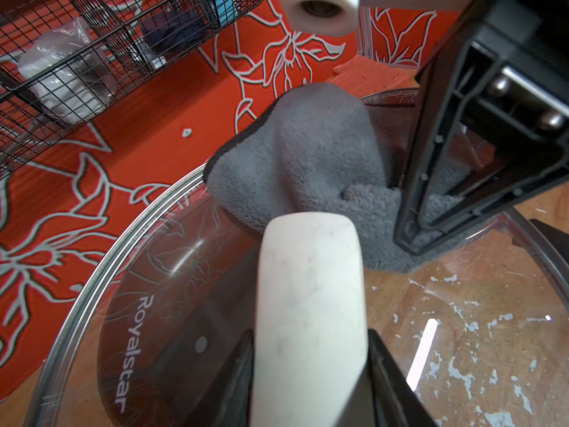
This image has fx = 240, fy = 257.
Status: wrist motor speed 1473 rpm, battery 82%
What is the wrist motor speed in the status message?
1473 rpm
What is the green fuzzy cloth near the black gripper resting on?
The fuzzy cloth is grey, not green, and it appears to rest on a clear, rounded lid or bowl.
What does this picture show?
A close-up of a grey fuzzy cloth by a black gripper, over a clear rounded piece of kitchenware, with a smooth white piece in front.
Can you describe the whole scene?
A clear rounded lid or bowl sits on a worn wooden surface, with a grey cloth and a black gripper over it and a smooth off-white piece in the foreground. Behind it is a red background with pale floral outlines. A black wire basket holding a few items, including something in clear plastic, is at the upper left.
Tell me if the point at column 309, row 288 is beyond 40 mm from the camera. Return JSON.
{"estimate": true}
